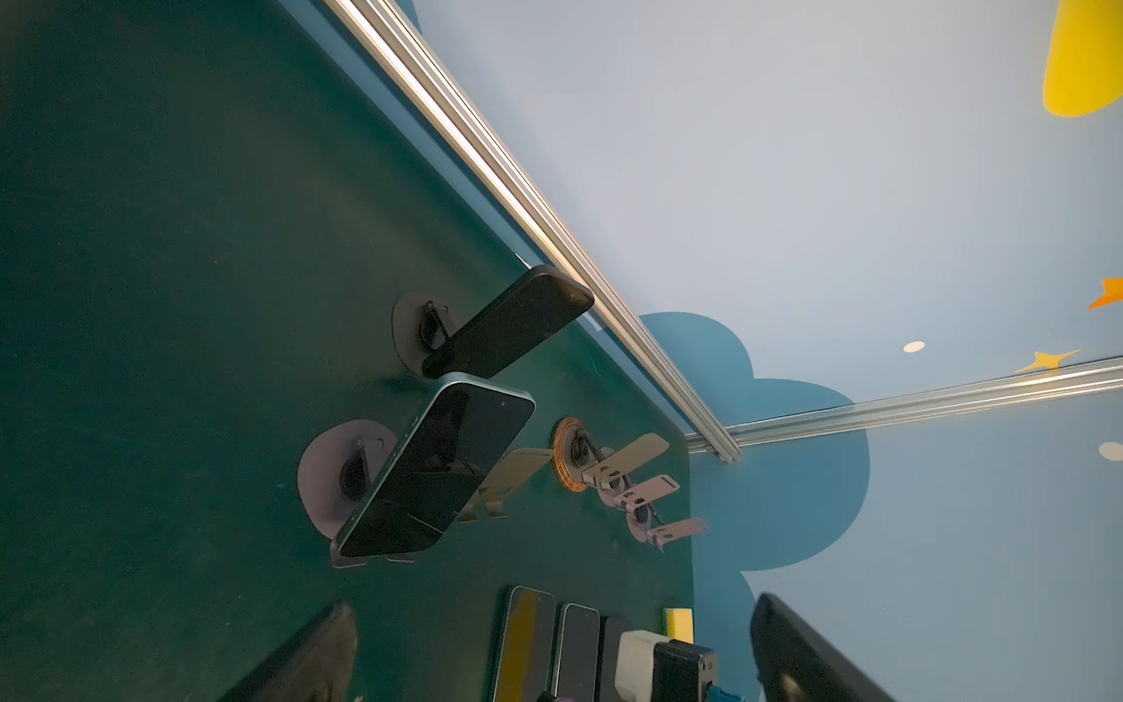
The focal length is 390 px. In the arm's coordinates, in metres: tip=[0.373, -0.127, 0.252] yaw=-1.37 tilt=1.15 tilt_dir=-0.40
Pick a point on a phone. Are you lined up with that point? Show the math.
Phone: pixel (474, 417)
Where the gripper would land if lowered straight down: (227, 589)
Error right in the image ~ 0.058 m
Error up in the image ~ 0.082 m
Image right, in the arm's axes = (cos(yaw), sin(yaw)) = (cos(-1.37), sin(-1.37)) = (0.199, -0.980)
Image up, in the arm's axes = (-sin(yaw), cos(yaw)) = (0.980, 0.199)
Move = error right * image right + error up * image up = 0.058 * (0.199, -0.980) + 0.082 * (0.980, 0.199) = (0.092, -0.041) m
New position = tip + move = (0.373, -0.127) + (0.092, -0.041) = (0.465, -0.168) m
Length of the move = sqrt(0.092**2 + (-0.041)**2) = 0.101 m
Lined up (within 0.02 m)? 0.101 >= 0.02, so no
